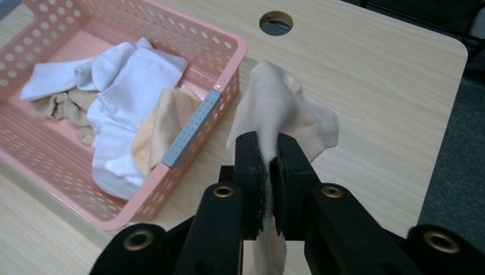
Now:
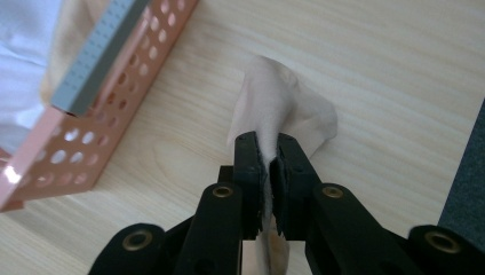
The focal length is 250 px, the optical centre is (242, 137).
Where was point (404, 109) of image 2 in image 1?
[378, 176]
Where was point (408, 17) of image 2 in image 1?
[379, 114]
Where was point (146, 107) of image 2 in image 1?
[197, 163]
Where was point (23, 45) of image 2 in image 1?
[122, 117]
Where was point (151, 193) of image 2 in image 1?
hidden
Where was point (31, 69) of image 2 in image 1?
[123, 132]
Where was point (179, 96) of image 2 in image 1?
[220, 157]
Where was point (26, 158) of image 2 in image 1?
[145, 193]
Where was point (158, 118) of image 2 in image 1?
[204, 172]
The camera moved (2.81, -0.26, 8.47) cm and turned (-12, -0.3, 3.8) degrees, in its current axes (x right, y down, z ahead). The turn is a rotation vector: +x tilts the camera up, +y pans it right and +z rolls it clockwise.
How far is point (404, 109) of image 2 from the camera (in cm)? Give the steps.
Same point in image 1: (378, 176)
Lens distortion: small
Corrected for the turn = (378, 176) rotated by (12, 0.3, -3.8) degrees = (379, 114)
Parallax in x = 379 - 404 = -25 px
Pixels from centre = 379 - 242 = 137 px
Depth = (focal length * move right - pixels from centre * move ahead) / parallax = (250 * 2.81 - 137 * 8.47) / (-25) = (702.5 - 1160.39) / (-25) = -457.89 / (-25) = 18.3 cm
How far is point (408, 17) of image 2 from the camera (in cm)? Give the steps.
Same point in image 1: (379, 114)
Lens distortion: small
Corrected for the turn = (379, 114) rotated by (12, 0.3, -3.8) degrees = (383, 49)
Parallax in y = 49 - 17 = 32 px
Pixels from centre = 49 - 137 = -88 px
Depth = (focal length * move down - pixels from centre * move ahead) / parallax = (250 * (-0.26) - (-88) * 8.47) / 32 = (-65 - (-745.36)) / 32 = 680.36 / 32 = 21.3 cm
